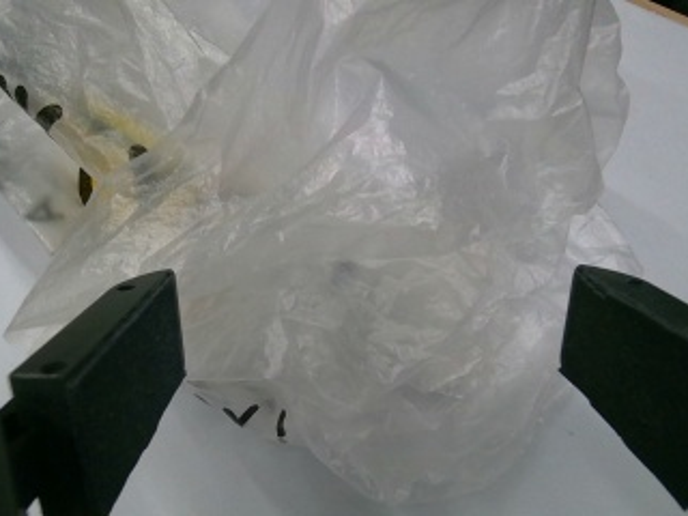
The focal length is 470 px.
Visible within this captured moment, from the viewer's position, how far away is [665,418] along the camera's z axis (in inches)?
2.88

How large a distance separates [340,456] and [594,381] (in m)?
0.075

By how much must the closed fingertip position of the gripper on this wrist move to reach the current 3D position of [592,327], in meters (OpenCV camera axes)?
(0.042, 0.005, -0.022)

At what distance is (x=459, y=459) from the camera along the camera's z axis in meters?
0.141

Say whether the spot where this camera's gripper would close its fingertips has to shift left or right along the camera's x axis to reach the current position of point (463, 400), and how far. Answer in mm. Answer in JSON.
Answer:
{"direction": "right", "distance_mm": 31}

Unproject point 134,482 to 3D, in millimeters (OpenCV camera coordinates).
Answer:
(-64, 69, 140)

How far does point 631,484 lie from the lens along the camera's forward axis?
148 mm

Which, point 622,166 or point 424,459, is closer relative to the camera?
point 424,459

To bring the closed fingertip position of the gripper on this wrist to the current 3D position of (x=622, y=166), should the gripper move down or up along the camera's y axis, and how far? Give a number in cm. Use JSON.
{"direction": "up", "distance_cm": 5.4}

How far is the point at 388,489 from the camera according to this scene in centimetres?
13.6

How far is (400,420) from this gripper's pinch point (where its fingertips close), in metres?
0.050

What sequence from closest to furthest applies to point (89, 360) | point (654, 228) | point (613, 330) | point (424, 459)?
point (89, 360) < point (613, 330) < point (424, 459) < point (654, 228)

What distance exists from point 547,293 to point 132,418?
0.455 feet

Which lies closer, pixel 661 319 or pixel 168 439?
pixel 661 319

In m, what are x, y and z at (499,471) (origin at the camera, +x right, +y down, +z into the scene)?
(0.048, 0.066, 0.144)

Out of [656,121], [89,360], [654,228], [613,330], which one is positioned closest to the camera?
[89,360]

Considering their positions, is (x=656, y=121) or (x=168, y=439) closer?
(x=168, y=439)

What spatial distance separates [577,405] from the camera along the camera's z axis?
162 millimetres

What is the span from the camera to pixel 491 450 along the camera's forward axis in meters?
0.143

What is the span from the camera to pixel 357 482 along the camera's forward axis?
13.6cm

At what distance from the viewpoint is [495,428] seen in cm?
14.5

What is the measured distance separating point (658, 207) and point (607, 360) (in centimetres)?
16.8

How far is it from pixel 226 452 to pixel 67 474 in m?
0.094

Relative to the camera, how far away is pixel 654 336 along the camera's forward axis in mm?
74

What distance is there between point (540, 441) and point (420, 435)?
0.044 metres

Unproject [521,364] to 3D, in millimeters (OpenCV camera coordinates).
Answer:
(57, 35, 152)

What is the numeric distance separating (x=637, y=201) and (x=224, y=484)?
0.697 ft
